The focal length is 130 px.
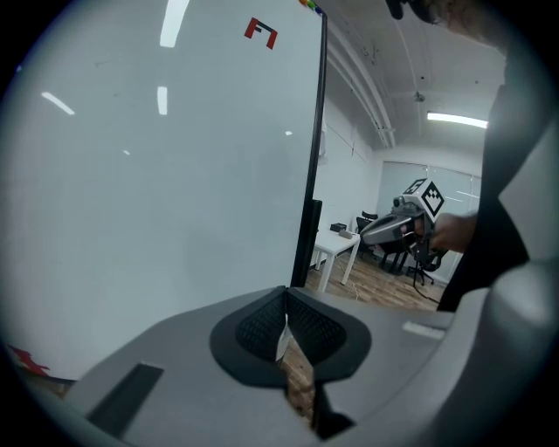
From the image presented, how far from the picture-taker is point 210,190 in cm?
12.4

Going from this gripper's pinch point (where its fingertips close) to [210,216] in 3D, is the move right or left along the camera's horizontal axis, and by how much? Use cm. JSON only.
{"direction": "left", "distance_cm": 8.2}

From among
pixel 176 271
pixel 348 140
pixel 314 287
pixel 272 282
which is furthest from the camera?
pixel 348 140

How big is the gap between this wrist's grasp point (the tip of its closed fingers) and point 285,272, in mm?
138

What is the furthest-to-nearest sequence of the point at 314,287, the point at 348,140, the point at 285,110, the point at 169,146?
1. the point at 348,140
2. the point at 314,287
3. the point at 285,110
4. the point at 169,146

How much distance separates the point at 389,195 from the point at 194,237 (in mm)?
3789

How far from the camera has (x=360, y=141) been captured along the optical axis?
225.6 centimetres

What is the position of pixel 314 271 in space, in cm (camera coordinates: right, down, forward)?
(56.2, 79.9, 208.2)

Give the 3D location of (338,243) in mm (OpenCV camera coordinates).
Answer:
(582, 204, 1266)

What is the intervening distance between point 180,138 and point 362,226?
3.151m

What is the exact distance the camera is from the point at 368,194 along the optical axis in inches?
115.34

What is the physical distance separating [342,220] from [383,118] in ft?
6.843

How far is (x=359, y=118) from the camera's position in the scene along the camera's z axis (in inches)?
82.35

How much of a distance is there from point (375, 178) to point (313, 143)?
371.2 centimetres

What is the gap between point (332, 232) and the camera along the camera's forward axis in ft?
5.314

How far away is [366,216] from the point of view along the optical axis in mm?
2555

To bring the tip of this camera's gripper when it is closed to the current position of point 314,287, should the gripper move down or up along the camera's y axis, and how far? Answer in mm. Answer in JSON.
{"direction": "down", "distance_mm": 843}

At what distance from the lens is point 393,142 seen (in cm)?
234.3

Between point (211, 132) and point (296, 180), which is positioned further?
point (296, 180)

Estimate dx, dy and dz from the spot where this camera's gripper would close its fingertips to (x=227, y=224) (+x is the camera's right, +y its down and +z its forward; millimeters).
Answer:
(-69, -51, 35)

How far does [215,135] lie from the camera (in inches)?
4.32

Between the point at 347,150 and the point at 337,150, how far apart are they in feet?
1.171

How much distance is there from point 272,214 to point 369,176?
3636mm

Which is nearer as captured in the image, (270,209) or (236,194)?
(236,194)

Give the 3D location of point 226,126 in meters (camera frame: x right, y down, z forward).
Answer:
(-0.056, -0.101, 0.113)

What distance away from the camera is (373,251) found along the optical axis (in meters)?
2.854

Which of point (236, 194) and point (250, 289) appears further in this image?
point (250, 289)
